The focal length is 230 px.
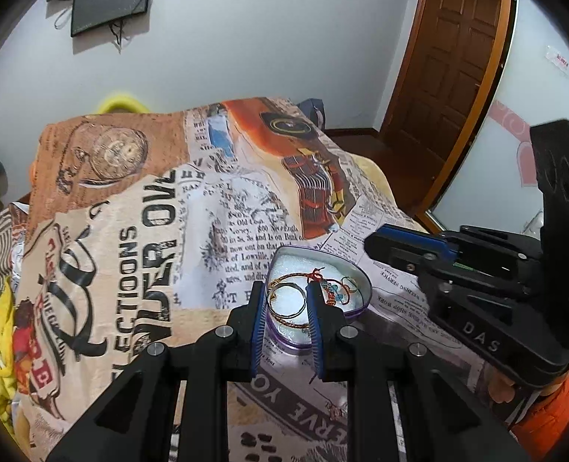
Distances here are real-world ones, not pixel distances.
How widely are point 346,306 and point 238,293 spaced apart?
0.333 feet

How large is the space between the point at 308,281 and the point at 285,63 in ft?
4.580

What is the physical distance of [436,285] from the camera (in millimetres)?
82

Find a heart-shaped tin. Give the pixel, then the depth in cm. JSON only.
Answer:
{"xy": [356, 310], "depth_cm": 17.8}

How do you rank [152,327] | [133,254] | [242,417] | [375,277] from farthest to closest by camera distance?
[375,277] > [133,254] > [152,327] > [242,417]

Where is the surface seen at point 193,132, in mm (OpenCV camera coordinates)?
(-233, -253, 515)

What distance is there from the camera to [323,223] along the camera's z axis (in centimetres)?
29.7

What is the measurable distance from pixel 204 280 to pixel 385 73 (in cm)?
211.3

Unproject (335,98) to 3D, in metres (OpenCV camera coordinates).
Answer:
(0.385, -1.003, 1.496)

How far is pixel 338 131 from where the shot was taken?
1786 millimetres

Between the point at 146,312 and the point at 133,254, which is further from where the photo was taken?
the point at 133,254

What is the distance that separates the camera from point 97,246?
187mm

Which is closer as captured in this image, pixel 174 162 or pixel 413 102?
pixel 174 162

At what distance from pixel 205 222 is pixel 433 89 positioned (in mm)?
1919

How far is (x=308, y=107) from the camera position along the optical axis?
4.021ft

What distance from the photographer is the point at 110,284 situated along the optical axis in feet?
0.576

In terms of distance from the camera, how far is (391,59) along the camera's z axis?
4.504 ft

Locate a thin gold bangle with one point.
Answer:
(287, 324)

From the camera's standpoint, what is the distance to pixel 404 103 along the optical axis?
1.514 metres
